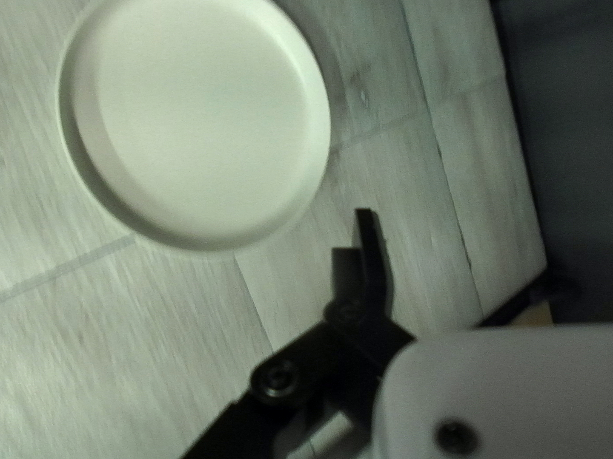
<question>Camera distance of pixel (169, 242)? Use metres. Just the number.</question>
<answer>0.416</answer>
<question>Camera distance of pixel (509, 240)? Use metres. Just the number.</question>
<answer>0.683</answer>
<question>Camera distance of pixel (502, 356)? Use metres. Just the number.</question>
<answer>0.079</answer>
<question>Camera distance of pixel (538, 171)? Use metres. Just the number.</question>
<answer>0.731</answer>
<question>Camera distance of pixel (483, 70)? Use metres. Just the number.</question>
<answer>0.630</answer>
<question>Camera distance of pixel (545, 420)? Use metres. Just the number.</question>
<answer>0.068</answer>
